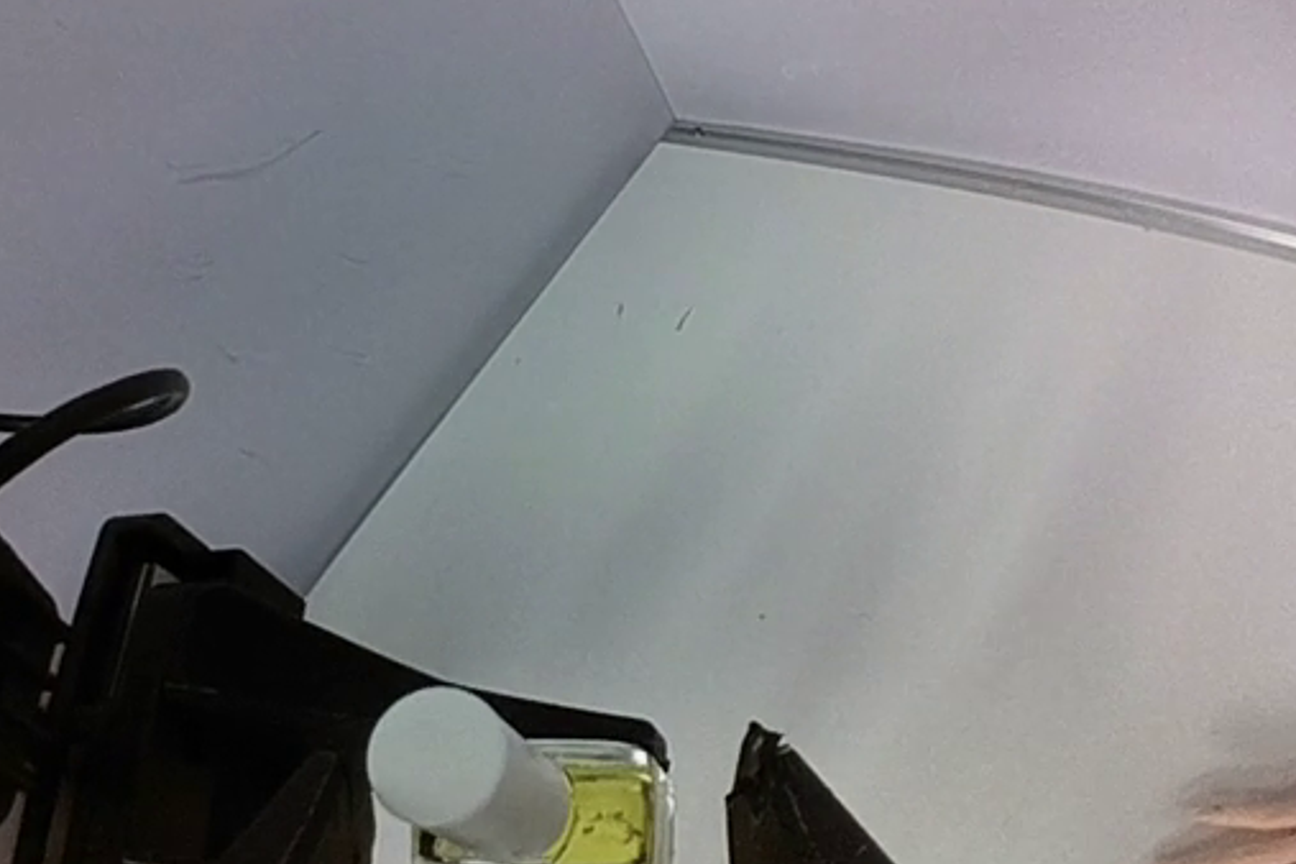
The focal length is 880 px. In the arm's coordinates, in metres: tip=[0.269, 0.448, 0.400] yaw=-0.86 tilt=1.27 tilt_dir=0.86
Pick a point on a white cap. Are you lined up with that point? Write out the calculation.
White cap: at (451, 768)
Going straight down, the gripper lands at: (573, 778)
Gap right in the picture: about -0.005 m
Gap up in the picture: about -0.003 m
Picture right, in the arm's axes = (cos(yaw), sin(yaw)) = (cos(-0.86), sin(-0.86)) = (0.652, -0.758)
Picture up, in the arm's axes = (-sin(yaw), cos(yaw)) = (0.758, 0.652)
Move = gap right * picture right + gap up * picture up = -0.005 * (0.652, -0.758) + (-0.003) * (0.758, 0.652) = (-0.006, 0.002) m
Target = tip + move = (0.269, 0.448) + (-0.006, 0.002) = (0.263, 0.450) m
Length of the move = sqrt((-0.006)^2 + 0.002^2) = 0.006 m
Lined up (within 0.02 m)? 0.006 < 0.02, so yes
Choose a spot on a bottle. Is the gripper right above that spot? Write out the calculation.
Bottle: at (507, 809)
Going straight down, the gripper lands at: (573, 778)
Gap right in the picture: about -0.004 m
Gap up in the picture: about -0.006 m
Picture right, in the arm's axes = (cos(yaw), sin(yaw)) = (cos(-0.86), sin(-0.86)) = (0.652, -0.758)
Picture up, in the arm's axes = (-sin(yaw), cos(yaw)) = (0.758, 0.652)
Move = gap right * picture right + gap up * picture up = -0.004 * (0.652, -0.758) + (-0.006) * (0.758, 0.652) = (-0.007, -0.001) m
Target = tip + move = (0.269, 0.448) + (-0.007, -0.001) = (0.262, 0.447) m
Length of the move = sqrt((-0.007)^2 + (-0.001)^2) = 0.007 m
Lined up (within 0.02 m)? 0.007 < 0.02, so yes
